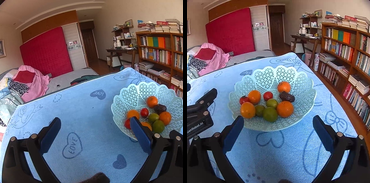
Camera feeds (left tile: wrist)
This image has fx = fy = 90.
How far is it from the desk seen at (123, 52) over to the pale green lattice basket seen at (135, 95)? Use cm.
roughly 172.9 cm
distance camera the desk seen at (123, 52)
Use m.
That's 1.660 m.
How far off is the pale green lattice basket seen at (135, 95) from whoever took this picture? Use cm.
Close to 26.5 cm.
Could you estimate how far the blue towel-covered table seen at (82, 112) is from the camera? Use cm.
Approximately 29.2 cm.
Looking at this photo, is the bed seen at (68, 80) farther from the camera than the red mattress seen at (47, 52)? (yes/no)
No
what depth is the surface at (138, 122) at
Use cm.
8.8 cm, roughly.
